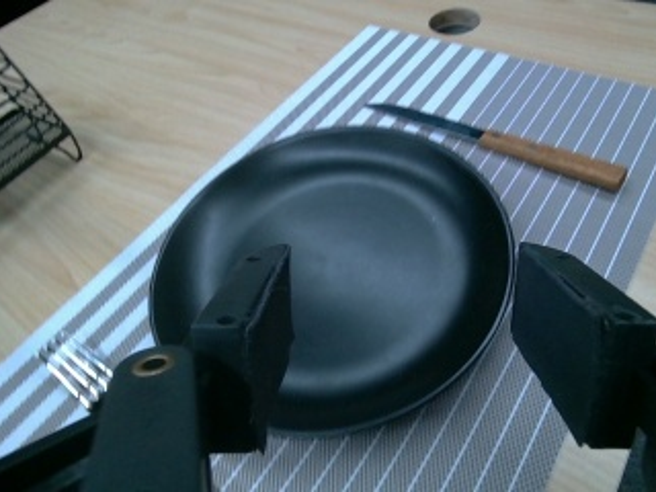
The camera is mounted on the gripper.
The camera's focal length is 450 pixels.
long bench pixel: Not visible
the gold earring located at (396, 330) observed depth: Not found
distance camera to the plate located at (343, 255): 28.5 cm
point (355, 341) depth estimate: 24.9 cm
